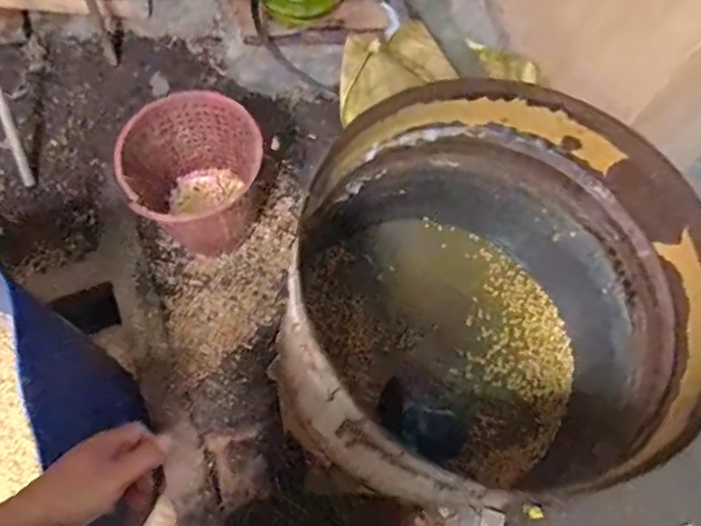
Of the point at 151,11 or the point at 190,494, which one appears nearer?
the point at 190,494

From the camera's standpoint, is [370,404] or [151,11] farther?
[151,11]

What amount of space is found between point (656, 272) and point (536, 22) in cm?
87.5

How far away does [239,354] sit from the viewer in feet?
4.03

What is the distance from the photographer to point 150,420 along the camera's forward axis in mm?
1172

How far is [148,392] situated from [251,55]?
923mm

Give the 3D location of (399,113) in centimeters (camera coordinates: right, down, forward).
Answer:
(7.0, -21.8, 85.1)

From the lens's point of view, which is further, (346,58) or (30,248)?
(346,58)

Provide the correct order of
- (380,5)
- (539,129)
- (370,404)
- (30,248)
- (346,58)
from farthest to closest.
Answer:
(380,5)
(346,58)
(30,248)
(370,404)
(539,129)

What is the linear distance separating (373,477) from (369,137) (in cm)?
53.7

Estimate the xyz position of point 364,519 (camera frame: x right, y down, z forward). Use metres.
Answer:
(0.027, 0.539, 1.137)

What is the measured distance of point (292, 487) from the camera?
3.677ft

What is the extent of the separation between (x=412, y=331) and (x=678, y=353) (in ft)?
1.50

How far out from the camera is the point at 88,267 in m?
1.30

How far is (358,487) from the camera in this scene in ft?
3.76

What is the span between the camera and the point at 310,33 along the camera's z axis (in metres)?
1.51

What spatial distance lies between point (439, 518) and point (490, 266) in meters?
0.55

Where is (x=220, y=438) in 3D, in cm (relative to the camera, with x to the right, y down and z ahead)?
(-27.6, 37.2, 114.4)

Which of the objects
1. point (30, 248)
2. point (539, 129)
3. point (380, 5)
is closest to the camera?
point (539, 129)

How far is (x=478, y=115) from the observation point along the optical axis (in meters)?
0.92

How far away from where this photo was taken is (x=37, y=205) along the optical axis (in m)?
1.32

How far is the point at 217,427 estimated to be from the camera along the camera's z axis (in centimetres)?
115.4

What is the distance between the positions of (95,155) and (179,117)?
30.2 centimetres
